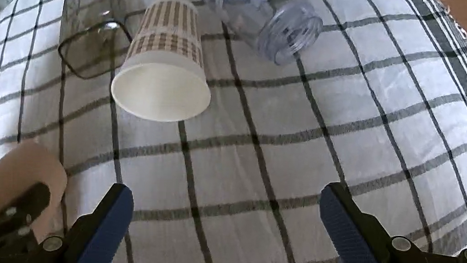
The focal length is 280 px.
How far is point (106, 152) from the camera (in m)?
0.223
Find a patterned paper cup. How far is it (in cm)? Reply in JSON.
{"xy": [166, 54], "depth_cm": 18.0}
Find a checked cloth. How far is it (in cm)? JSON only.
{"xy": [267, 145], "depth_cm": 21.5}
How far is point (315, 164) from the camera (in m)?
0.206
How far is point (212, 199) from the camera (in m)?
0.201
